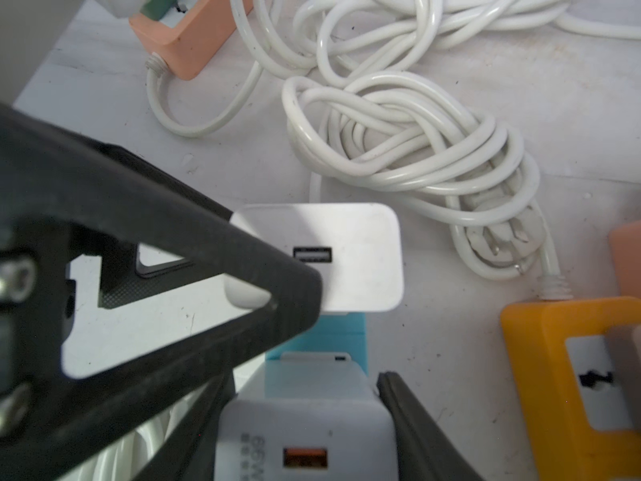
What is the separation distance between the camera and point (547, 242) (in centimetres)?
15.0

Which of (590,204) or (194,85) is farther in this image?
(194,85)

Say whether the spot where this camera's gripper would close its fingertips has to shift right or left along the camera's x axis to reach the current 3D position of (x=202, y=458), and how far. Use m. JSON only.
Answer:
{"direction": "left", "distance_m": 0.026}

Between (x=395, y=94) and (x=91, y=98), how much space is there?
0.244m

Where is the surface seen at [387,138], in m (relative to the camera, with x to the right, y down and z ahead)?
(0.045, -0.064, 0.184)

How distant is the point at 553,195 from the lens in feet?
0.566

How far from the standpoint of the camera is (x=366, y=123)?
173 millimetres

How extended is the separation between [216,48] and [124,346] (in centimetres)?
21.9

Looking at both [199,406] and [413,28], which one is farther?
[413,28]

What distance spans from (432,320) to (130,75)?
28.9 centimetres

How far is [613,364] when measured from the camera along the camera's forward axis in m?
0.124

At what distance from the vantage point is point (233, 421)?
7.4cm

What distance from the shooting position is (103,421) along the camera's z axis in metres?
0.049

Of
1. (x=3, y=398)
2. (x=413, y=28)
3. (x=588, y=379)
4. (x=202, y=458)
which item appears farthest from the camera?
(x=413, y=28)

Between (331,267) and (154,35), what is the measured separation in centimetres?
21.9

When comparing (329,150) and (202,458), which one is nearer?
(202,458)

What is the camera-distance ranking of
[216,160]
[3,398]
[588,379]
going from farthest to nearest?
[216,160] → [588,379] → [3,398]

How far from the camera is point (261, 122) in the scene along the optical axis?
0.643ft

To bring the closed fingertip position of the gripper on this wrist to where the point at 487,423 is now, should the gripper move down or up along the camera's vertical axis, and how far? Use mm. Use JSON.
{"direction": "down", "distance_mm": 40}

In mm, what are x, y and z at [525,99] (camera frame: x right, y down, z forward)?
(136, -88, 187)

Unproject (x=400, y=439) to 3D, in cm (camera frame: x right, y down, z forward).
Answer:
(2.1, 5.0, 7.5)

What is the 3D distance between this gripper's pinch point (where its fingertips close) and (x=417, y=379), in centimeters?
8.6

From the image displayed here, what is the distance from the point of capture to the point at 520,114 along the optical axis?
185mm

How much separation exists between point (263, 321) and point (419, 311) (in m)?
0.121

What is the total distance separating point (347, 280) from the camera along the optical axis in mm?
80

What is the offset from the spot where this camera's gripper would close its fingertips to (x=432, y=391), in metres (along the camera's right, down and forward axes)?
(0.066, 0.028, 0.057)

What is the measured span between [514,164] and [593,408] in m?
0.104
